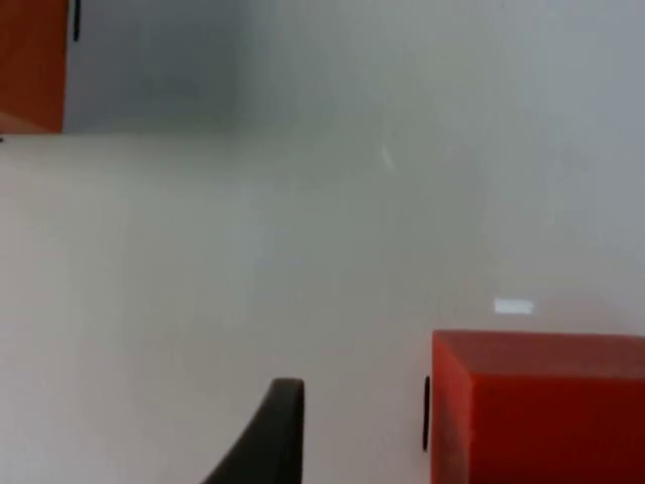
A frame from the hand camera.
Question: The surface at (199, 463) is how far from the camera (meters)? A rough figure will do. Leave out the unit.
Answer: 0.16

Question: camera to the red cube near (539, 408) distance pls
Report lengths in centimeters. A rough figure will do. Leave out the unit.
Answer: 10

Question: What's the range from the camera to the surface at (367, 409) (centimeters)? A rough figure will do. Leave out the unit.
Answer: 16

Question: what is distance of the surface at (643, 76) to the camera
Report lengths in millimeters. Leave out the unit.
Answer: 152

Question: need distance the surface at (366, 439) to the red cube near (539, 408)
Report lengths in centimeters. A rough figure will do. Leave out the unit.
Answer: 6

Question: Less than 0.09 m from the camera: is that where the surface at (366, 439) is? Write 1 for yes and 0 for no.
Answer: 0

